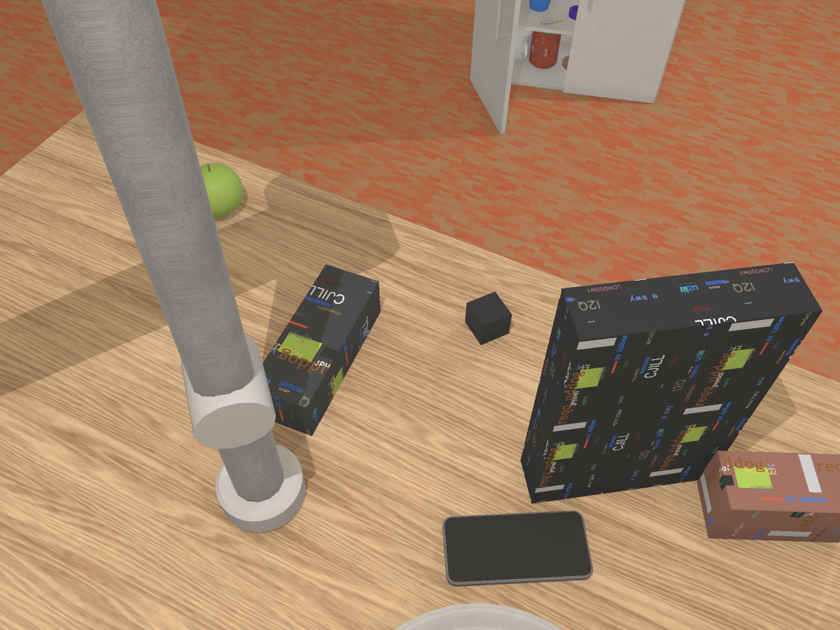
Need depth of pixel [762, 455] from the camera. (in metres) -> Roughly 0.743 m.
does the block @ [488, 318] sit further than 2 m away from the lens
Write 1 for yes and 0 for no. -> 0
Checking: how far is the box @ [771, 496] from my camera right now (metres)? -> 0.717 m from the camera.
Estimate how far from the lens pixel [244, 316] is. (in metres) -> It's roughly 0.929 m from the lens.
